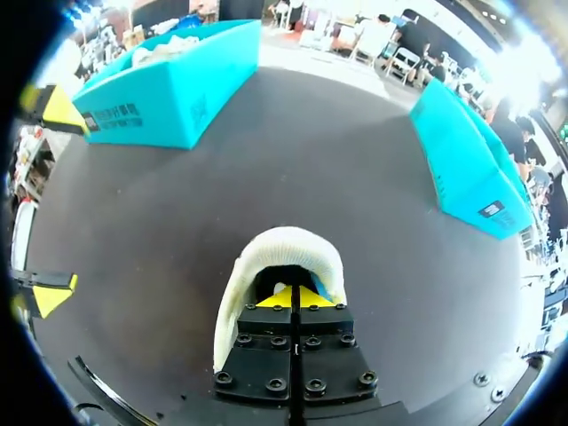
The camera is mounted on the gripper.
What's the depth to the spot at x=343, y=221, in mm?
Approximately 217 millimetres
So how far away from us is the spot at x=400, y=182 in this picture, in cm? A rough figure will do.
Approximately 26 centimetres
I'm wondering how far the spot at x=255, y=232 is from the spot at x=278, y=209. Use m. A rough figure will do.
Approximately 0.04 metres
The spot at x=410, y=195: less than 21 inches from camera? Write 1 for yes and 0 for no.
1
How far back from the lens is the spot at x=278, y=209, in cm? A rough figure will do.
Approximately 21 centimetres
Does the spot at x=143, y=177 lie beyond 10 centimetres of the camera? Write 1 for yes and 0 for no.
1
